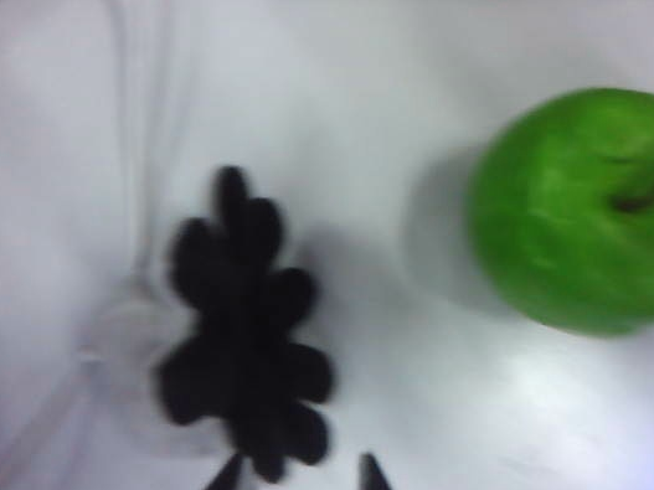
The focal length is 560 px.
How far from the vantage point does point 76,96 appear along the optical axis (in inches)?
8.41

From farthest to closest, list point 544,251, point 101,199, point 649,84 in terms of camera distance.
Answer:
point 649,84, point 101,199, point 544,251

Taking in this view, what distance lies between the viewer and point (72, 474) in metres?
0.196

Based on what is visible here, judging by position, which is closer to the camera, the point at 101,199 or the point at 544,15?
the point at 101,199

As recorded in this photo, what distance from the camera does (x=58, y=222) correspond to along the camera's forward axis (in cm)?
20.7

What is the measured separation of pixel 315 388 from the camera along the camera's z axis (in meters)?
0.196

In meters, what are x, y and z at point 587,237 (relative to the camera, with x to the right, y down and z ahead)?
(0.074, -0.002, 0.156)

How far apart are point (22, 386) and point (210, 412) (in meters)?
0.093

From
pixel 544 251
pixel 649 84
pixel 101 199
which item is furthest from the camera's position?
pixel 649 84

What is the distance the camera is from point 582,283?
0.157 m

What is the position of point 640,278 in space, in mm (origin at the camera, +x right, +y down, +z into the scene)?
(89, 10, 156)

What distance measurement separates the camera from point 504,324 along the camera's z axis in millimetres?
217

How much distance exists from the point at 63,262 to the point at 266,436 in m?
0.102

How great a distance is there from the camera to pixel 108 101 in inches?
8.44

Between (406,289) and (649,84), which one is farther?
(649,84)

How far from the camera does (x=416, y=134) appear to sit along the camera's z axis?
225mm

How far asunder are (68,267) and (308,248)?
8.4cm

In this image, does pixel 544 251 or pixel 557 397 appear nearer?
pixel 544 251

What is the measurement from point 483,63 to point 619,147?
90 mm

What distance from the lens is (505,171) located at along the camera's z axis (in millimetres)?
170

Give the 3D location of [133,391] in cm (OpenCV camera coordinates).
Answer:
(-6.7, 5.1, 20.1)

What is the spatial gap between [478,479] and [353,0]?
0.194 metres
